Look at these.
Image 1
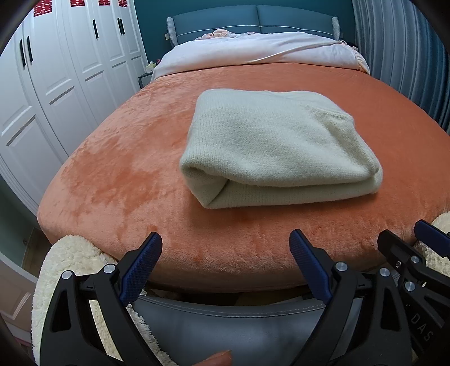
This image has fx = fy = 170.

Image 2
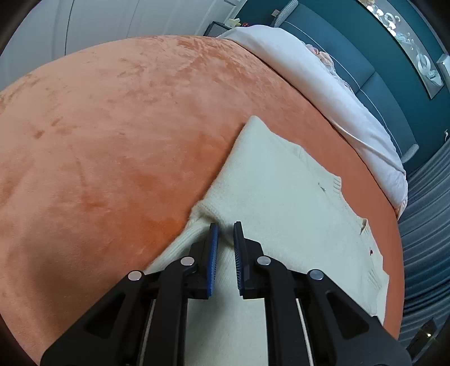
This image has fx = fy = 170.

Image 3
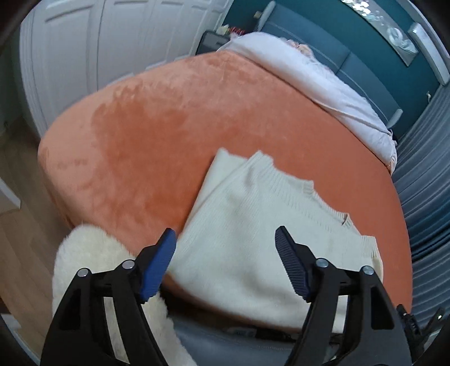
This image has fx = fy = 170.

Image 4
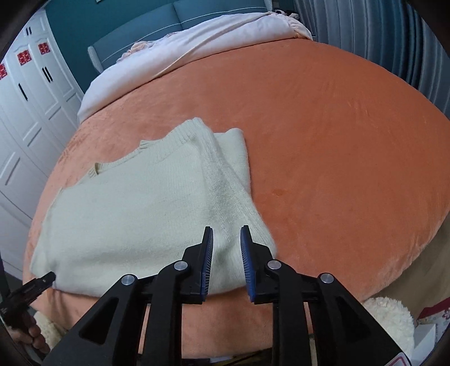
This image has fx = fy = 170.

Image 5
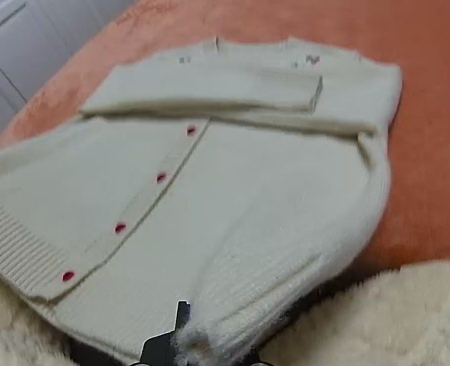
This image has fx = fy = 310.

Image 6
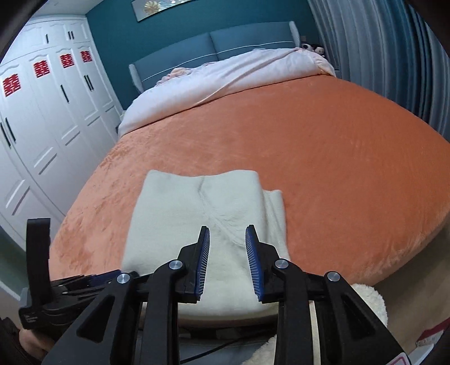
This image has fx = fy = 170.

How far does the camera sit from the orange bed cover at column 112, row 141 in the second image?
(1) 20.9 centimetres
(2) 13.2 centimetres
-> (2) 13.2 centimetres
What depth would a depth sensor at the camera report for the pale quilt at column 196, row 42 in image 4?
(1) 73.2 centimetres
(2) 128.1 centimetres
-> (1) 73.2 centimetres
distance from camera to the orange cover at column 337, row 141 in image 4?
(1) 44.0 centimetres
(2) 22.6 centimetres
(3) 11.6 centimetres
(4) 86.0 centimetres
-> (2) 22.6 centimetres
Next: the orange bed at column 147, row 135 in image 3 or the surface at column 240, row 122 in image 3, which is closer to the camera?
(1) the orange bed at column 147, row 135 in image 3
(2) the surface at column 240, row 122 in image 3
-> (1) the orange bed at column 147, row 135 in image 3
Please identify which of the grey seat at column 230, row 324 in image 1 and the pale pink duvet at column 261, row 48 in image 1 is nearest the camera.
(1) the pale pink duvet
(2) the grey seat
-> (2) the grey seat
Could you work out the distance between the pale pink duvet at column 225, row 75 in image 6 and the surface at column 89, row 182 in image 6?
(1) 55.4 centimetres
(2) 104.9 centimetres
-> (2) 104.9 centimetres
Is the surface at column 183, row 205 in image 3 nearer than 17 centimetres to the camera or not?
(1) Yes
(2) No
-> (2) No
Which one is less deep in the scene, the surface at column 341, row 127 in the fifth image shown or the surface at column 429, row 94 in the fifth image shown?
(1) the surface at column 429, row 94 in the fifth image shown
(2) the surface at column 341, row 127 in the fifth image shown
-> (2) the surface at column 341, row 127 in the fifth image shown
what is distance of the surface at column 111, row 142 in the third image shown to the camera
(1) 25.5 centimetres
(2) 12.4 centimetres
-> (1) 25.5 centimetres
